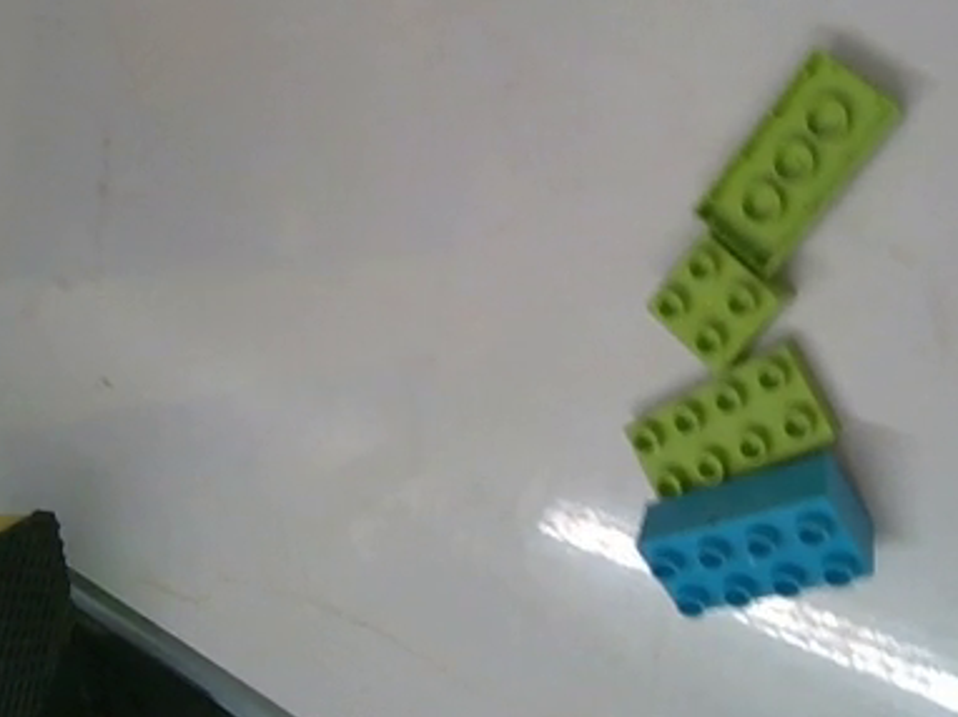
If the camera pans left, does the blue lego at (778,530) leave the frame earlier or later than whatever is at the centre right now?

earlier

If fog creeps into the image from the bottom edge, which of the small lime brick at (763,414) or the blue lego at (778,530) is swallowed first?

the blue lego

Scanning this image left to right, as in English, would you reach the small lime brick at (763,414) before or after the centre?

after

